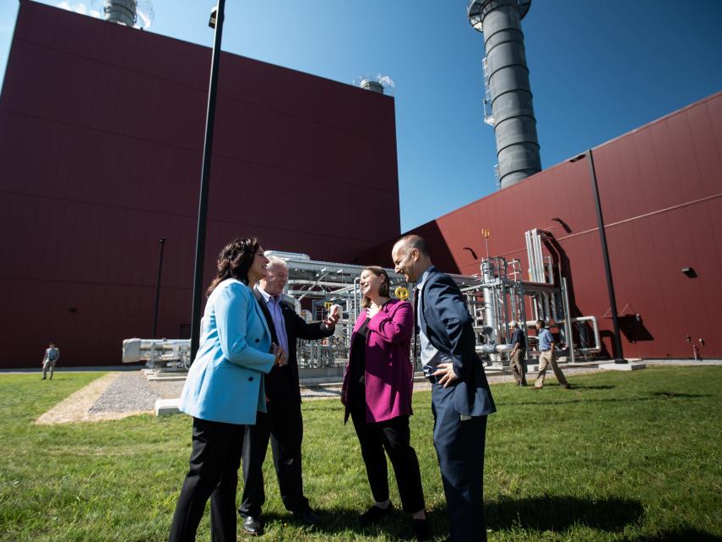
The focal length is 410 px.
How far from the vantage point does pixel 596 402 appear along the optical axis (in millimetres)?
7007

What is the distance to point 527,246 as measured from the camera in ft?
67.8

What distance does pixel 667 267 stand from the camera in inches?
651

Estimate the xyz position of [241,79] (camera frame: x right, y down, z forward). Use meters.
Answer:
(-8.70, -13.96, 29.76)

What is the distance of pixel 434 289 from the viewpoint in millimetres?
2460

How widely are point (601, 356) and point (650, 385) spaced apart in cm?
1103

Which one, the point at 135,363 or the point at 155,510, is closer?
the point at 155,510

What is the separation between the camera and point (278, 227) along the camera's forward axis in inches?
1124

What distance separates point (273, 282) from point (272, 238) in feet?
84.4

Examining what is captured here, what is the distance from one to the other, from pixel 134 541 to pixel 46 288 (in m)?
25.1

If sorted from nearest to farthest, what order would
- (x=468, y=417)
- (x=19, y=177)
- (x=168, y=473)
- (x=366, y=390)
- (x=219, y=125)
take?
(x=468, y=417) < (x=366, y=390) < (x=168, y=473) < (x=19, y=177) < (x=219, y=125)

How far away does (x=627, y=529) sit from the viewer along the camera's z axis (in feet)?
8.39

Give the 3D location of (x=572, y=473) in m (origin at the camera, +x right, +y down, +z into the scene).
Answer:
(1.88, 1.79, 3.58)

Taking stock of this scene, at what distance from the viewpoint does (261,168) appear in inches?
1142

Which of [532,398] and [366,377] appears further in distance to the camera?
[532,398]

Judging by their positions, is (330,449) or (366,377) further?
(330,449)

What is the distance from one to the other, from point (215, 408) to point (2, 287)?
26.6m

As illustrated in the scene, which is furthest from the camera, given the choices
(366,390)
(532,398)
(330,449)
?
(532,398)

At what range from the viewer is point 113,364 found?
23119mm

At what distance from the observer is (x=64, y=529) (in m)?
2.72

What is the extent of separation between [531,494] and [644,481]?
3.27 feet

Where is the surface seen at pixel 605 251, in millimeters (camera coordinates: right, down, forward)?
(9686, -770, 15965)

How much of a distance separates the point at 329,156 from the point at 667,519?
1227 inches
